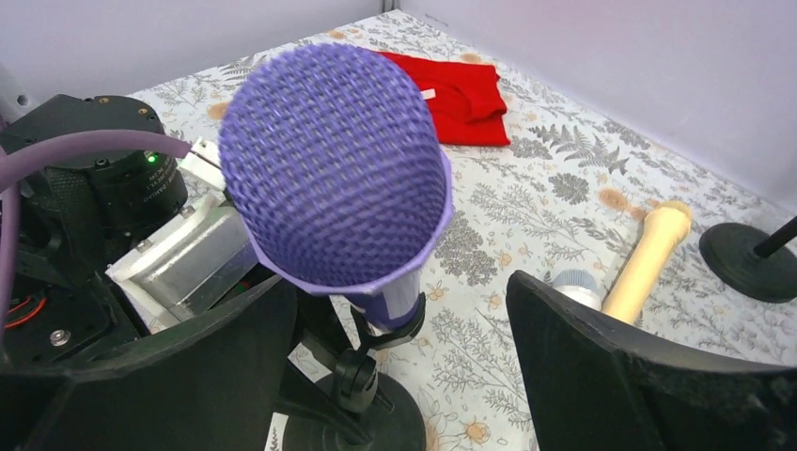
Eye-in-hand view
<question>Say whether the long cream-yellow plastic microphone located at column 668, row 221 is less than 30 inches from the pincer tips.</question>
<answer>Yep.</answer>
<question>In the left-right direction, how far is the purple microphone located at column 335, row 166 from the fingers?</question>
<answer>0.5 inches left.</answer>
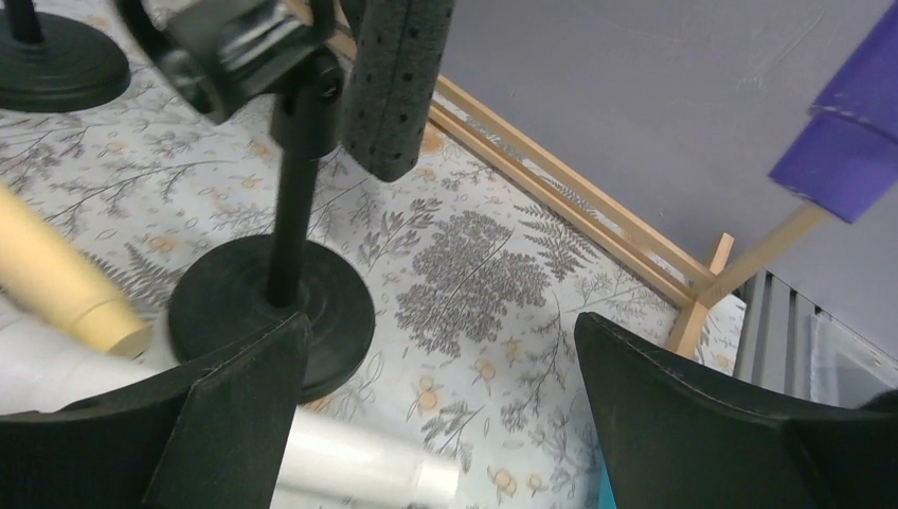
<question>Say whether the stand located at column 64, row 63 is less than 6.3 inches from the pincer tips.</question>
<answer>Nope.</answer>
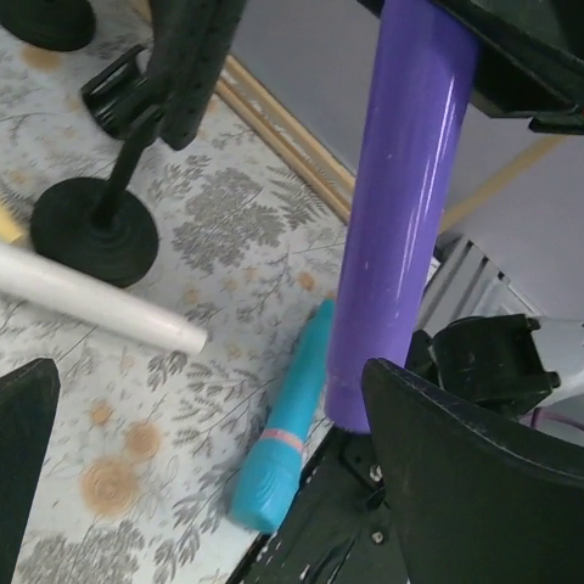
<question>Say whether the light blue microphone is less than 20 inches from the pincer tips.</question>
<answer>Yep.</answer>
